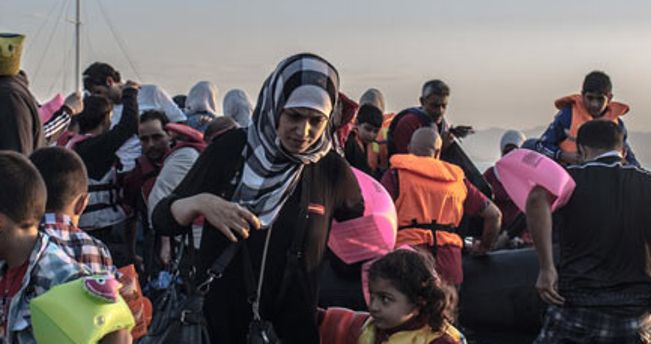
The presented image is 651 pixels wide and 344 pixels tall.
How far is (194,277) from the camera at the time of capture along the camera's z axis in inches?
146

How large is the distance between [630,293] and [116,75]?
5.16 meters

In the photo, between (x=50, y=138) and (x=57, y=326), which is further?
(x=50, y=138)

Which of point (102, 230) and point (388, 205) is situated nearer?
point (388, 205)

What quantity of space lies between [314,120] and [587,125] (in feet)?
7.21

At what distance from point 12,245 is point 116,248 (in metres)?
5.44

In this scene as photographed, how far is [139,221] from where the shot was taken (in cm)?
894

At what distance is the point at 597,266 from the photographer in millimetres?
5132

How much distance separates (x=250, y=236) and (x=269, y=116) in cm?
46

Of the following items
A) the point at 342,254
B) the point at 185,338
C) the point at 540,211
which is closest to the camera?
the point at 185,338

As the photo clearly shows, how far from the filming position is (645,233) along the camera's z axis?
5.19 meters

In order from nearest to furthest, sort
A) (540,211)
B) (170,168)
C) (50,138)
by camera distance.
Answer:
1. (540,211)
2. (170,168)
3. (50,138)

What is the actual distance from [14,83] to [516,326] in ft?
15.9

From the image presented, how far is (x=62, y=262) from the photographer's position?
2.68 m

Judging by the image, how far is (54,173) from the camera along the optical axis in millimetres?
2970

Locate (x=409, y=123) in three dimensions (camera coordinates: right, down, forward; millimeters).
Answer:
(740, -422, 8923)

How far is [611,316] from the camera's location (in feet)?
16.7

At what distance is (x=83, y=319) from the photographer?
8.21 ft

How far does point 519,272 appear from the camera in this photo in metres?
8.98

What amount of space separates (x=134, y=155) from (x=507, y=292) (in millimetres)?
3488

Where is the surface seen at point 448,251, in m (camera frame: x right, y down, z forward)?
(0.89, 0.58, 7.29)

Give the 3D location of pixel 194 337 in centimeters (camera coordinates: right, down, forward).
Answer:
(-45, 57, 336)

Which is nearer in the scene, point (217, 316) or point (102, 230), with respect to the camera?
point (217, 316)
